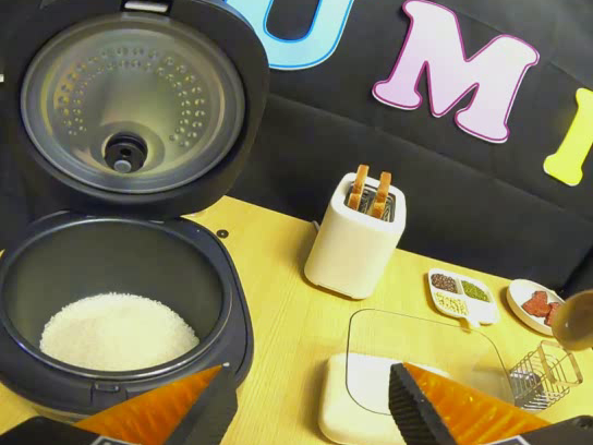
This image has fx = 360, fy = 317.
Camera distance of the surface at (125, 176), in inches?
12.4 in

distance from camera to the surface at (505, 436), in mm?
70 mm

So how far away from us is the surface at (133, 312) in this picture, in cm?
34.2 cm

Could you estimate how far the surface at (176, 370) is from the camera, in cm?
20.6 cm

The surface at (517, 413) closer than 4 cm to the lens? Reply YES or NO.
NO

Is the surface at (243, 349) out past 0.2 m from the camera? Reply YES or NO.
YES

